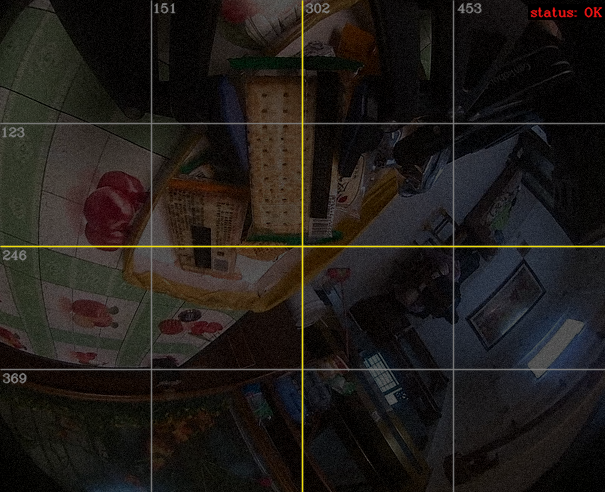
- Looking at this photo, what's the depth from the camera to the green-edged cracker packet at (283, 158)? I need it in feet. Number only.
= 0.3
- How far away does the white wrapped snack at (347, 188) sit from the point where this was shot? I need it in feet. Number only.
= 0.6
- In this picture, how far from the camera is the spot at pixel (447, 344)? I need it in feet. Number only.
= 11.4
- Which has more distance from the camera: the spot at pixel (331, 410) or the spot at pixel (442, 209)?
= spot at pixel (442, 209)
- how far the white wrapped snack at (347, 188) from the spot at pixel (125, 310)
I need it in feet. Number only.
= 1.0
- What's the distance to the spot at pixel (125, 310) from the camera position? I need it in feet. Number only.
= 0.8
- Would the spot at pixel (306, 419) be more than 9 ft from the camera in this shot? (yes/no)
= no
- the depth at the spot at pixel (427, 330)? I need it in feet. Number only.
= 12.6
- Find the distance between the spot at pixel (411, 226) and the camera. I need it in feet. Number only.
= 7.9
